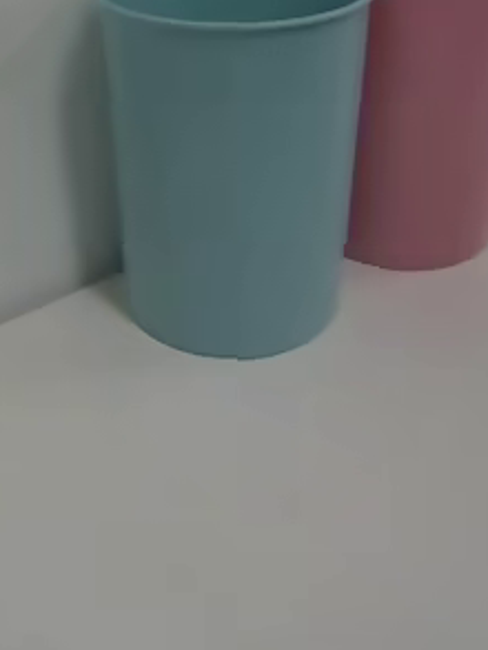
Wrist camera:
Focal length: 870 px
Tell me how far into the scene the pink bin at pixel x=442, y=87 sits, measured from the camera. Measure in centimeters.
56.4 cm

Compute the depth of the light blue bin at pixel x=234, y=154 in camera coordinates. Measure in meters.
0.481 m

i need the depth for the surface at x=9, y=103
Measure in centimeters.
52.9 cm

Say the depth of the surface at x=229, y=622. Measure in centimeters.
41.7 cm

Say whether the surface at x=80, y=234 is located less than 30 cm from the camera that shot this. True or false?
false

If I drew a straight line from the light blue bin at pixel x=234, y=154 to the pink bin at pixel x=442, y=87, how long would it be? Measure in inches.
6.7 in

